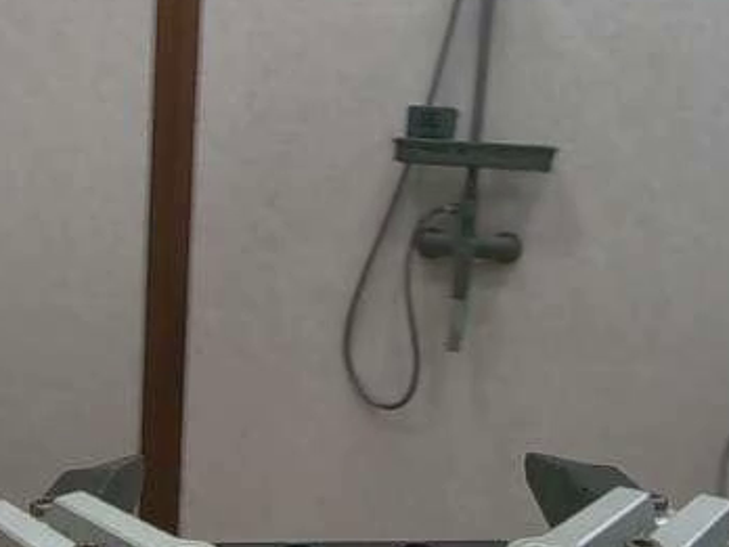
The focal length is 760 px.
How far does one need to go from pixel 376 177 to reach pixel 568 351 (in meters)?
0.492

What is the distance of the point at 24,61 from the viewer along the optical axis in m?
1.569

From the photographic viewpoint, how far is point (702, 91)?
55.82 inches

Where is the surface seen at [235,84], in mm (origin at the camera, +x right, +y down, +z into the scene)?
(-262, -382, 1516)

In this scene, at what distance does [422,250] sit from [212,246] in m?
0.431

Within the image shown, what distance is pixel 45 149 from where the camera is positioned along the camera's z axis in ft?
5.190

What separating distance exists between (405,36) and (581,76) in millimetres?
332

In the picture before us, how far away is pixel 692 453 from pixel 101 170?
4.229 ft

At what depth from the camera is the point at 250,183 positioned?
1531mm

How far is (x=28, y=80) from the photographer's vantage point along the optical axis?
5.157 ft

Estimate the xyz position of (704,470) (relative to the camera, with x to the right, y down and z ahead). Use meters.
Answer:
(0.621, 0.363, 1.476)

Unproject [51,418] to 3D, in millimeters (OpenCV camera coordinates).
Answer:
(-705, 327, 1644)

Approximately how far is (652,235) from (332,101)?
2.122 feet

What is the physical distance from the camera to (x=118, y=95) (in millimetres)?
1549

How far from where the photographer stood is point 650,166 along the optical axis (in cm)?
144.0

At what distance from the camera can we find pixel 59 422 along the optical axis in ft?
5.384

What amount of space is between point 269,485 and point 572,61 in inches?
40.44

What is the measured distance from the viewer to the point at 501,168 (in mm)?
1384
